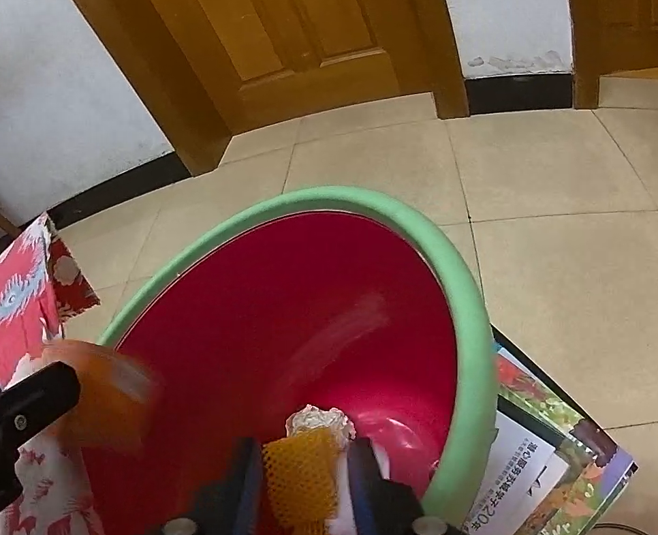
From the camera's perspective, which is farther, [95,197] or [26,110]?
[95,197]

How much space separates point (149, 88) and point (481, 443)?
1.423m

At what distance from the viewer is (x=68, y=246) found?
158.6 cm

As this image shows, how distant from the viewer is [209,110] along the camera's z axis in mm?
1474

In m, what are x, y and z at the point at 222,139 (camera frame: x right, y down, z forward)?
(-0.402, -0.510, 1.549)

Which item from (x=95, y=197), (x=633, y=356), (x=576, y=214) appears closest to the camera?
(x=633, y=356)

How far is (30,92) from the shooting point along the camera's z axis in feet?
3.879

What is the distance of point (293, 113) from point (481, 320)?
1485 mm

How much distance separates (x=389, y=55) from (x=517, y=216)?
753 mm

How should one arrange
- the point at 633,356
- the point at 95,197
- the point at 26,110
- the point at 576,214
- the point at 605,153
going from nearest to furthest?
the point at 633,356
the point at 576,214
the point at 605,153
the point at 26,110
the point at 95,197

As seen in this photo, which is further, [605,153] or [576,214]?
[605,153]

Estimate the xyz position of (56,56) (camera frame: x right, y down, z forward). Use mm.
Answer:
(-904, -784, 1094)

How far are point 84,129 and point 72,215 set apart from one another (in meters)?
0.497

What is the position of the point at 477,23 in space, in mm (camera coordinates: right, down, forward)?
(415, -703, 986)

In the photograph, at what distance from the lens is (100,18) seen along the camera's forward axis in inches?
39.28

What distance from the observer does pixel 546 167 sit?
0.977 m

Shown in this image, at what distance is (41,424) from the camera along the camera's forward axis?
0.371 ft

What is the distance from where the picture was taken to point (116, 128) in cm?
135.2

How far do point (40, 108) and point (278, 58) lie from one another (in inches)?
35.92

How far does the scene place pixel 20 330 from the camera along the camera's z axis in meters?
0.247

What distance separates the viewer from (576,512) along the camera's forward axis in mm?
283

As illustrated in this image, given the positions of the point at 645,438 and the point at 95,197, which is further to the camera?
the point at 95,197

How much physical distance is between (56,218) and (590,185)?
6.806 ft
